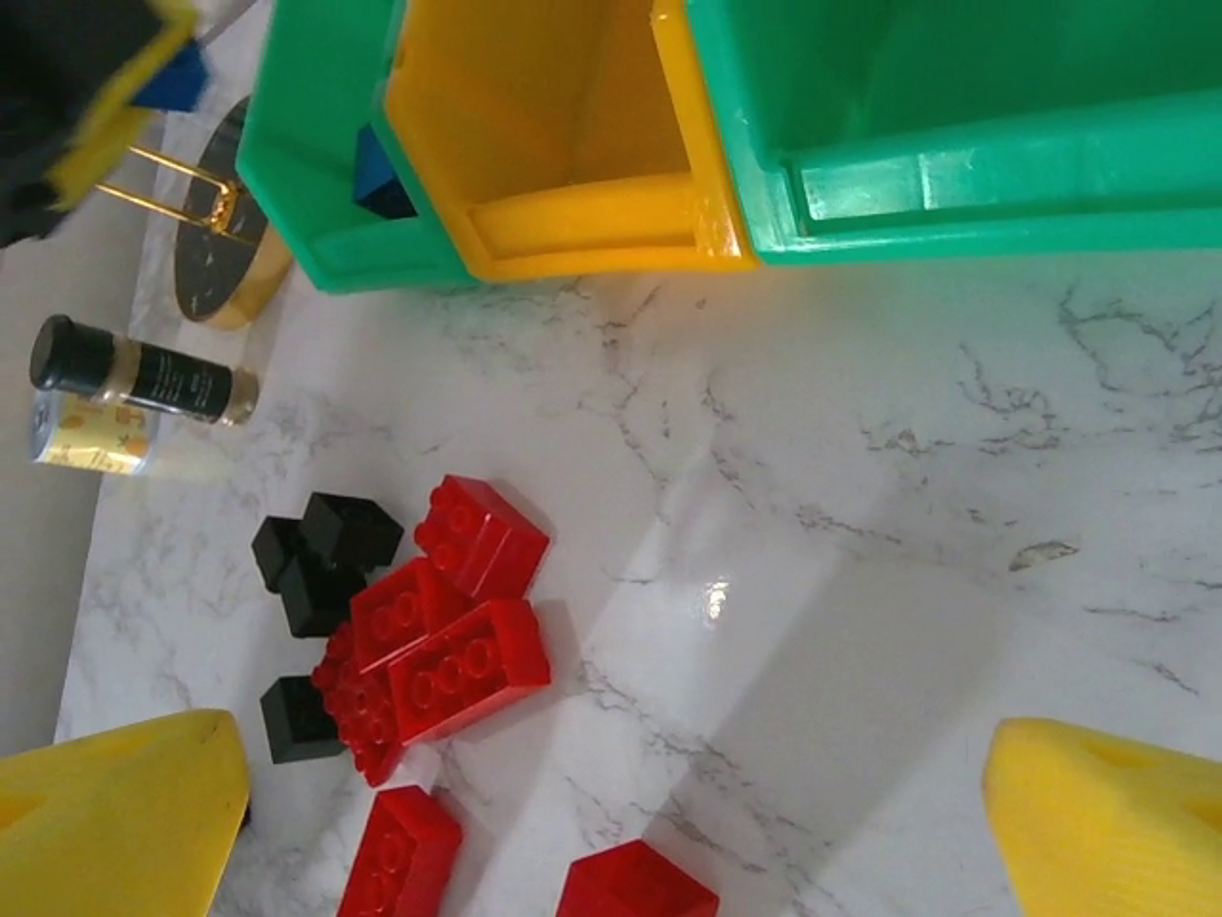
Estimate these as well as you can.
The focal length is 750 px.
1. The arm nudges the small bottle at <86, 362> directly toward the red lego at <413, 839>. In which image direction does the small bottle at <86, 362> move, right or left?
right
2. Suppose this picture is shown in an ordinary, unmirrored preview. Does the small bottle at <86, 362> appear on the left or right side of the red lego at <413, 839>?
left
